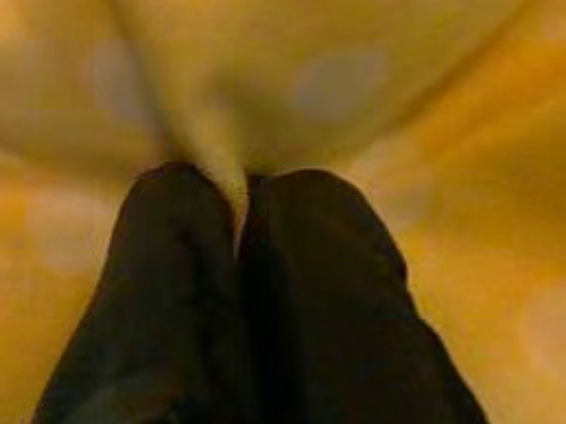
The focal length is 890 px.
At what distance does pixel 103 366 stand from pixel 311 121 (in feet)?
0.12

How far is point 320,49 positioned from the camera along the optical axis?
85mm

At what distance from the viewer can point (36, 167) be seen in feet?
0.33

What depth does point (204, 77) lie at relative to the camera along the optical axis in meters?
0.08

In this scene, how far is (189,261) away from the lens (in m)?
0.07

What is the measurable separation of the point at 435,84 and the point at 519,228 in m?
0.02

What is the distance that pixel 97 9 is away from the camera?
86mm

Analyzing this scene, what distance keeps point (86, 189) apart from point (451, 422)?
52 mm

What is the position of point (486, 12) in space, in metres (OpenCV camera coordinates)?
(0.020, -0.020, 0.089)

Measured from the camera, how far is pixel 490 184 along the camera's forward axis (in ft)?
0.33

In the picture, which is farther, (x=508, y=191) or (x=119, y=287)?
(x=508, y=191)

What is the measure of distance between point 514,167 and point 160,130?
1.53 inches

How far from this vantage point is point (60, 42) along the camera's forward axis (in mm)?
89

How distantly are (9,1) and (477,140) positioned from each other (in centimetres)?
5.4

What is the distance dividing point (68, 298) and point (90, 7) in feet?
0.11

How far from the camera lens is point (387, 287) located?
0.08 meters

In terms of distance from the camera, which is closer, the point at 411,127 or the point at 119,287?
the point at 119,287

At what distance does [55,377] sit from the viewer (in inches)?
2.70

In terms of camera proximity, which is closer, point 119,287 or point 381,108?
point 119,287

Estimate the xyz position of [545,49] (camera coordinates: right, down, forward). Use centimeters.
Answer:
(2.7, -1.7, 9.7)

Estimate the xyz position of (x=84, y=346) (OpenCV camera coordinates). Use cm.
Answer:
(-1.6, 1.1, 6.9)
